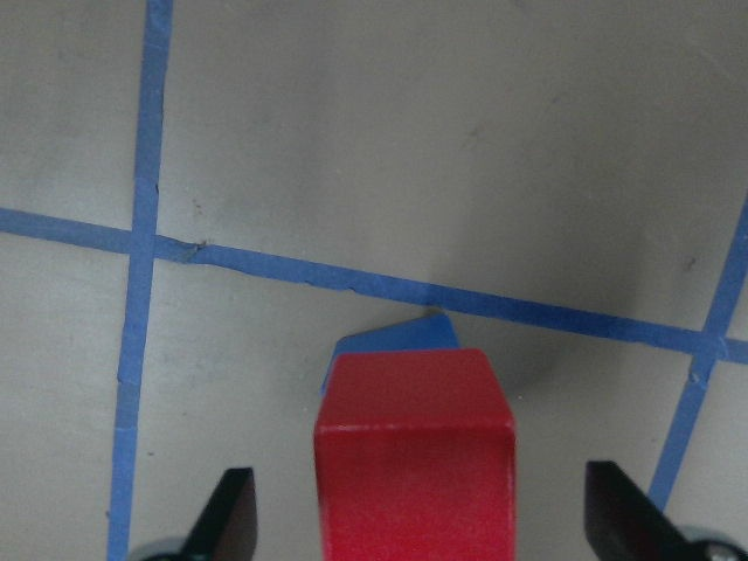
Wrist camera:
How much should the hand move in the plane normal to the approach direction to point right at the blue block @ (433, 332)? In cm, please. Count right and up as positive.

0.9, 3.3

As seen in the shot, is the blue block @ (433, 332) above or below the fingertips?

Above.

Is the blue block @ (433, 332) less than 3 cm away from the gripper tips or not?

Nope.

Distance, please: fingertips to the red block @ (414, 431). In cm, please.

3.9

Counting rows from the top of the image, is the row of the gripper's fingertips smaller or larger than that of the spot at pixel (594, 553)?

Smaller.

